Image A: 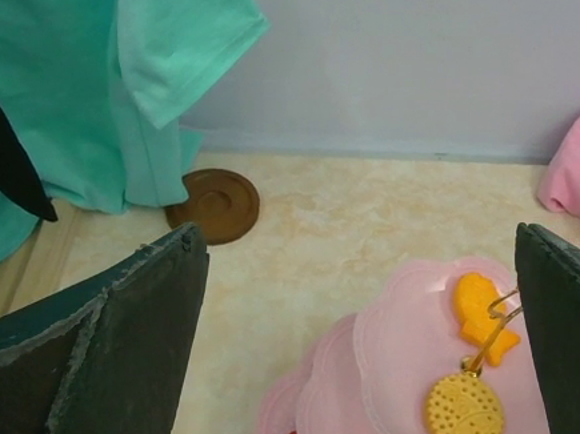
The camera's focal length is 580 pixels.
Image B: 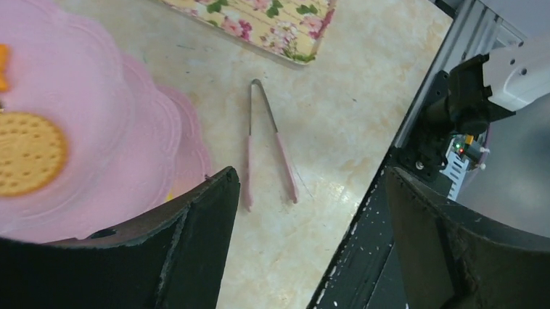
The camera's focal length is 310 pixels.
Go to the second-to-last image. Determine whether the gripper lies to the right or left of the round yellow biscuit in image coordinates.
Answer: left
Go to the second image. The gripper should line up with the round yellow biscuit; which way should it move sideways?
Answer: left
